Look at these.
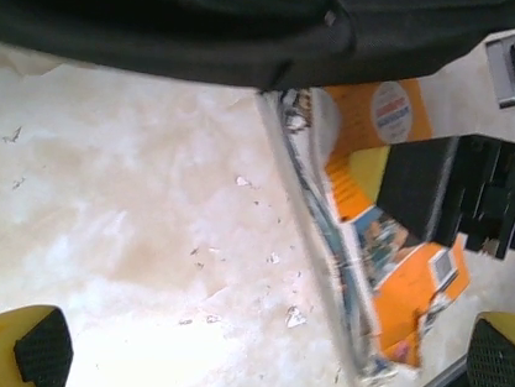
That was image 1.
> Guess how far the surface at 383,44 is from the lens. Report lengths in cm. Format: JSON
{"estimate_cm": 22.6}
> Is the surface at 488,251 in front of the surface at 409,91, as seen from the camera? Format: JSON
{"estimate": true}
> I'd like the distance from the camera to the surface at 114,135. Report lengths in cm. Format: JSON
{"estimate_cm": 24.5}
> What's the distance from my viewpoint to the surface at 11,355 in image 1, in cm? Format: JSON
{"estimate_cm": 7.8}
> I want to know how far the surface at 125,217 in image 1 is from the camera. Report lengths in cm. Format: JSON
{"estimate_cm": 24.9}
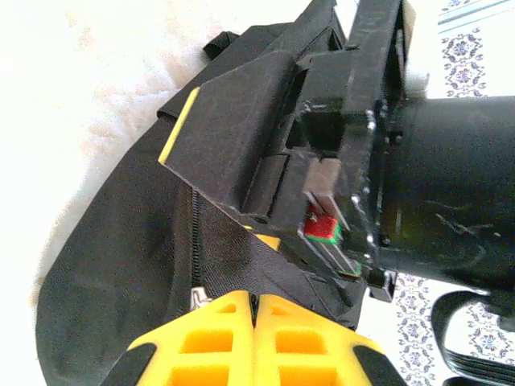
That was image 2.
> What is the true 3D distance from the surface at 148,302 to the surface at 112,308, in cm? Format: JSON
{"estimate_cm": 2.0}
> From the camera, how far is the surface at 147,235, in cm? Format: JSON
{"estimate_cm": 18.3}
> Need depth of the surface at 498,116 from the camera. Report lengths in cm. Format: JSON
{"estimate_cm": 7.6}
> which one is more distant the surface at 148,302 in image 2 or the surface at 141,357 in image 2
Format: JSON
{"estimate": "surface at 148,302 in image 2"}
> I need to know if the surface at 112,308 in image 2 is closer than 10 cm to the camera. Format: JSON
{"estimate": false}
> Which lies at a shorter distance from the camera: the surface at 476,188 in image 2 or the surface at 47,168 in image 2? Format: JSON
{"estimate": "surface at 476,188 in image 2"}
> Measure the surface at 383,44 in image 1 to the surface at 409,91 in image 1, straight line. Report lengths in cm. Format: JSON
{"estimate_cm": 17.1}
